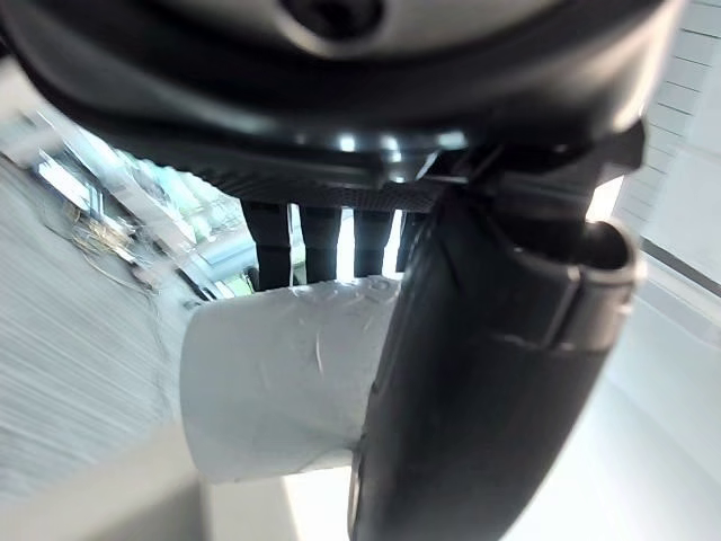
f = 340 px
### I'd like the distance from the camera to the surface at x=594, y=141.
About 5.0 cm

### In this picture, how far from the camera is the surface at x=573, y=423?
About 6.3 cm

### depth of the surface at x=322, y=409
About 9.3 cm

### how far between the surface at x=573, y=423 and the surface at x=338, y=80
About 7.0 cm

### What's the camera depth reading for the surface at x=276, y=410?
About 9.5 cm

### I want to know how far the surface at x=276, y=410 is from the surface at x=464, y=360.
About 6.2 cm

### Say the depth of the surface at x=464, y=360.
About 5.6 cm

